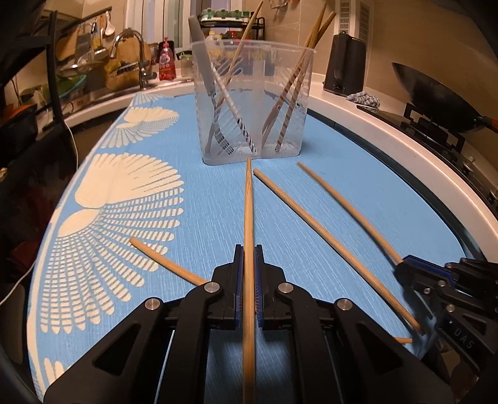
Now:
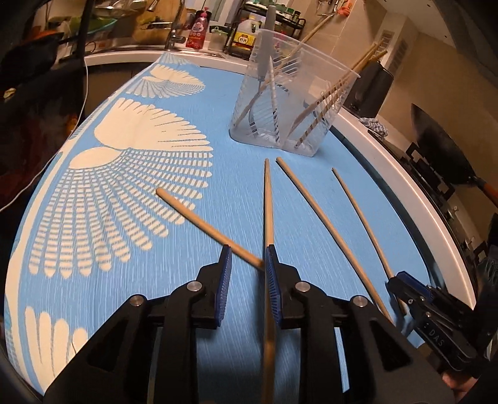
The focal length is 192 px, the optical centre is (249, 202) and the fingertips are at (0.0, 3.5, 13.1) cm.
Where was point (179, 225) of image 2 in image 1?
[153, 271]
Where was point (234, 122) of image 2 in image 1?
[203, 146]
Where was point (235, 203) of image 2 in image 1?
[208, 235]
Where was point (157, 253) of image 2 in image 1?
[135, 303]
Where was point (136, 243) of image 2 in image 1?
[118, 296]
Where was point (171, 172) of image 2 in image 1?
[145, 218]
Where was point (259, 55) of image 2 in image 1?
[200, 69]
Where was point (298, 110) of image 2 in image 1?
[267, 109]
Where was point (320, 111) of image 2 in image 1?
[288, 105]
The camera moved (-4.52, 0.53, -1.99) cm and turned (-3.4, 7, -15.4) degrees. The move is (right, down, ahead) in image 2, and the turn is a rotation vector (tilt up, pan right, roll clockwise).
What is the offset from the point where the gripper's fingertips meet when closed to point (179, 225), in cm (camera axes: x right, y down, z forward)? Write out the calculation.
Same point in image 1: (153, 271)
Lens distortion: too large to triangulate
Estimated depth: about 13.7 cm
Right of the camera: about -5.3 cm
Down from the camera: about 1.7 cm
Offset = (right, down, depth) - fingertips = (-5.3, 1.7, 13.7) - (0.0, 3.5, 13.1) = (-5.3, -1.8, 0.6) cm
If I closed now, would that point be between the fingertips? no
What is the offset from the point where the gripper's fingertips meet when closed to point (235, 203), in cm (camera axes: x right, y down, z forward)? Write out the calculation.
Same point in image 1: (208, 235)
Lens distortion: small
Without the rotation = (208, 235) rotated by (3.4, -7, 15.4) degrees = (177, 209)
Shift in x = 177 - 235 = -58 px
Pixels from centre = 177 - 249 = -72 px
Depth = (focal length * move right - pixels from centre * move ahead) / shift = (192 * (-4.52) - (-72) * (-1.99)) / (-58) = (-867.84 - 143.28) / (-58) = -1011.12 / (-58) = 17.4 cm
Right of the camera = (x - centre x) * depth / focal length = (235 - 249) * 17.4 / 192 = -1.3 cm
Down from the camera = (y - centre y) * depth / focal length = (203 - 202) * 17.4 / 192 = 0.1 cm
Offset = (right, down, depth) - fingertips = (-1.3, 0.1, 17.4) - (0.0, 3.5, 13.1) = (-1.3, -3.4, 4.3) cm
If I closed now, would that point be between the fingertips? no
